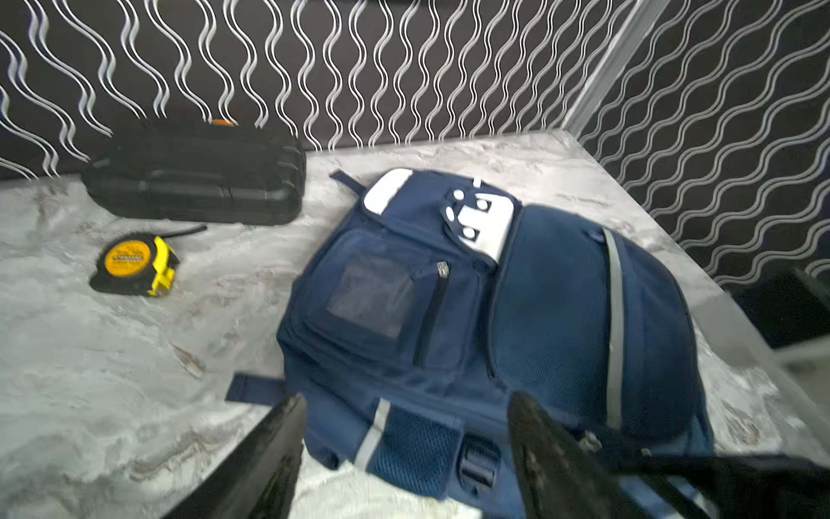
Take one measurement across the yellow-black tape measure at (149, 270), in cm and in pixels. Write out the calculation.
Physical size ≈ 7.4 cm
Edge pixels: (145, 232), (152, 296)
Size in pixels = sqrt((152 - 145)^2 + (296 - 232)^2) = 64 px
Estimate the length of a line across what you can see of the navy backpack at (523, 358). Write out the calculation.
Physical size ≈ 37.7 cm
Edge pixels: (292, 290), (705, 412)
Size in pixels = sqrt((705 - 292)^2 + (412 - 290)^2) = 431 px
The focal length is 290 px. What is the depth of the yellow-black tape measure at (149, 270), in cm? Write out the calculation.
Depth = focal length * physical size / size in pixels = 290 * 7.4 / 64 = 33.5 cm
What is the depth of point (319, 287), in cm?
30.7
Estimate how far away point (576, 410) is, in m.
0.228
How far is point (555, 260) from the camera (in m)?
0.319
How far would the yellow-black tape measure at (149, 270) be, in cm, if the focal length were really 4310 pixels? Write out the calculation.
Depth = focal length * physical size / size in pixels = 4310 * 7.4 / 64 = 498.3 cm
